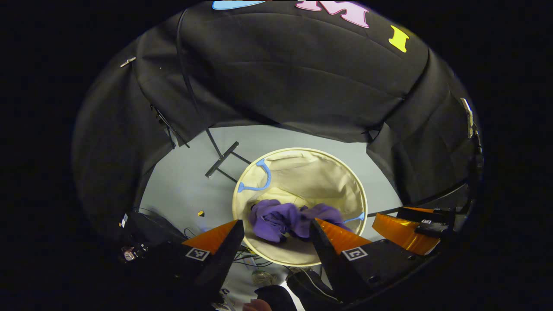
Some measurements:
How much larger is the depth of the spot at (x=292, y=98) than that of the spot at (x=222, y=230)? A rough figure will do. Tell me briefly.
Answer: About 0.61 m.
